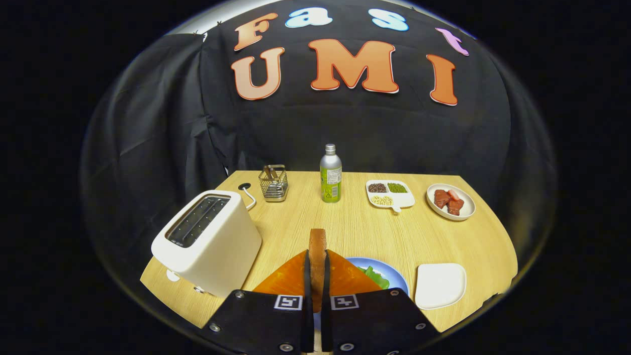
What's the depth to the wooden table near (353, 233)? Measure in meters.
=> 0.41 meters
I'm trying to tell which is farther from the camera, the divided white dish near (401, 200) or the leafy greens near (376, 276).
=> the divided white dish
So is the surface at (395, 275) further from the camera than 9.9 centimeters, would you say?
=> yes
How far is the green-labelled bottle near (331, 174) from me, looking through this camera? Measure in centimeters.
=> 48 centimeters
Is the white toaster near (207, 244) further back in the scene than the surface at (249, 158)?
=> no
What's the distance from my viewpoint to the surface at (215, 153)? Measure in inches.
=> 36 inches
